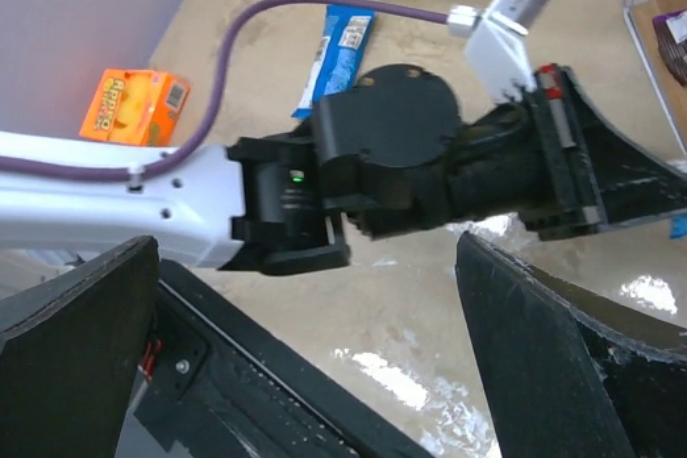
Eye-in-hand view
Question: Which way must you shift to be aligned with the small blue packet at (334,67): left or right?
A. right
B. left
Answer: A

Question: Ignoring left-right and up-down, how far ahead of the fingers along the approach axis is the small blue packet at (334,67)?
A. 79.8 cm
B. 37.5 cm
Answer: B

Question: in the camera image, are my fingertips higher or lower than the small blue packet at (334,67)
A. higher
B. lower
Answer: B

